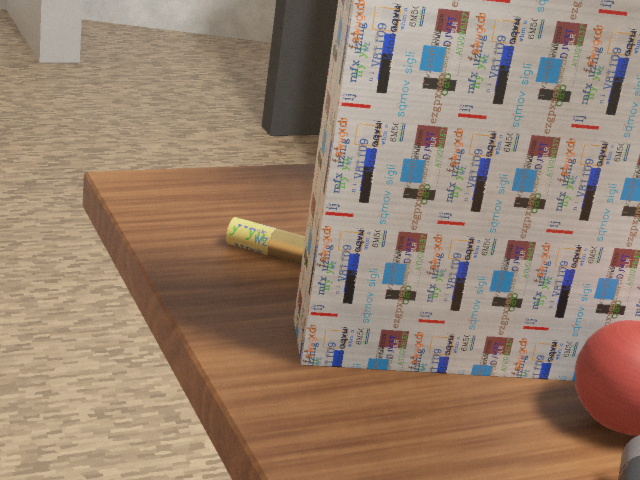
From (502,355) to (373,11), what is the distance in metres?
0.212

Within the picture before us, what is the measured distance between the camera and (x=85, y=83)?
3583 mm

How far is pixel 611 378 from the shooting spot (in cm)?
59.0

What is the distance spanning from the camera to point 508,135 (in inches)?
23.14

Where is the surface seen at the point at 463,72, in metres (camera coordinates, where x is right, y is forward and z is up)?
(0.071, 0.571, 0.083)

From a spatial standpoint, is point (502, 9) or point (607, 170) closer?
point (502, 9)

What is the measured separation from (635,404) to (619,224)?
0.318ft

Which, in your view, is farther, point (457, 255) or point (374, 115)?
point (457, 255)

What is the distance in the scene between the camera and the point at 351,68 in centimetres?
56.4

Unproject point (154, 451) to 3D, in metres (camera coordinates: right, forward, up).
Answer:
(-0.279, 1.943, -0.356)

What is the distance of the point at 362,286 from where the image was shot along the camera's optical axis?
61.8 centimetres

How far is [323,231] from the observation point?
60.1 centimetres

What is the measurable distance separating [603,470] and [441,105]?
202 mm

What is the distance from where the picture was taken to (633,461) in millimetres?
545

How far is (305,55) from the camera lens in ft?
10.833

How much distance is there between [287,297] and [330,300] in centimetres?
9.0

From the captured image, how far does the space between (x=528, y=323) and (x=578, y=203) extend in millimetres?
75

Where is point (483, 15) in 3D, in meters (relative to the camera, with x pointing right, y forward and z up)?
(0.079, 0.559, 0.109)

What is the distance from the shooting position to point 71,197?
9.230ft

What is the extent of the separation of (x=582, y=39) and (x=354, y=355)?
0.208m
